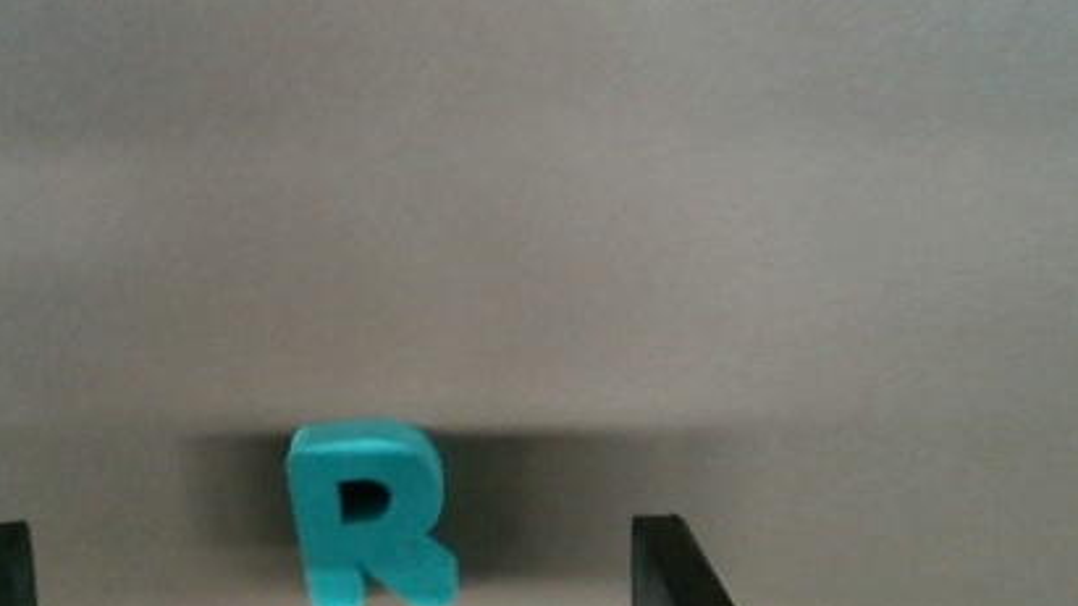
Looking at the picture, what's the actual width of the teal letter at pixel 363,478? (Unit: centimetres) -> 2.4
What distance separates the teal letter at pixel 363,478 from the camera? (Unit: centimetres) -> 17.2
